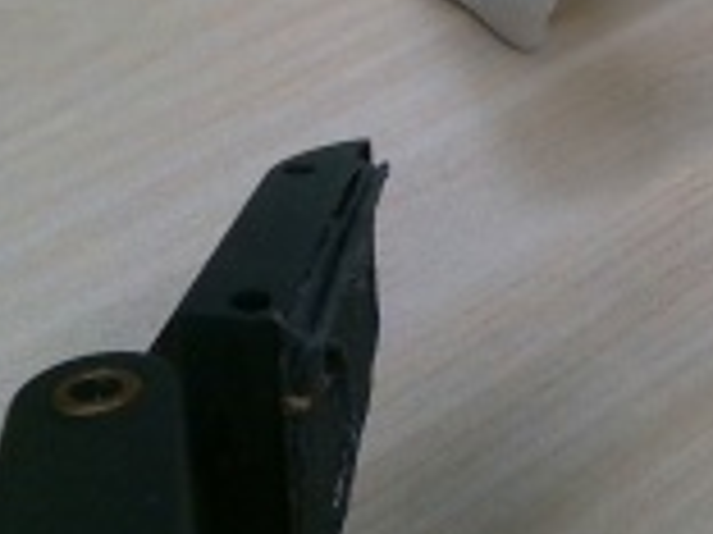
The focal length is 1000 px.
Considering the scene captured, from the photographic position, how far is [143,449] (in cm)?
6.6

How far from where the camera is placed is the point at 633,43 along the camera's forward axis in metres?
0.165

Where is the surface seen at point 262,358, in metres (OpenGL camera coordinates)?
(-0.006, -0.006, -0.074)

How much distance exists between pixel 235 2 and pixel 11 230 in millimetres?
51

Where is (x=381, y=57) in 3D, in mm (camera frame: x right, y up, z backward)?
(4, 34, -161)

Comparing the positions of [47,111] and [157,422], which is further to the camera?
[47,111]

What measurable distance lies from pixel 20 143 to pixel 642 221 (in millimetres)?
93

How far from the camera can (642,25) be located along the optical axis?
167mm

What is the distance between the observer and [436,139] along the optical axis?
0.509ft

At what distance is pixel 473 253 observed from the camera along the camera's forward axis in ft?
0.480

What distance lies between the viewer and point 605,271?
146mm

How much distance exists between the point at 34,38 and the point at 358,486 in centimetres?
8.6

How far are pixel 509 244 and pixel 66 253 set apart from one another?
62 mm

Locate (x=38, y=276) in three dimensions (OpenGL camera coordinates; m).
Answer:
(-0.042, -0.001, -0.143)

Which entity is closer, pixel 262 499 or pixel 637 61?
pixel 262 499

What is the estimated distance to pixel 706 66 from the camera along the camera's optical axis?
16.4 cm

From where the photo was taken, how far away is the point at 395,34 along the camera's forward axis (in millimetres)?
164

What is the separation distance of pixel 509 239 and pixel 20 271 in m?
0.068

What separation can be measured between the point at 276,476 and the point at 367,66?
0.318 ft

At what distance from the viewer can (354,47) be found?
0.532 feet

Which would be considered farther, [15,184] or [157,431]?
[15,184]
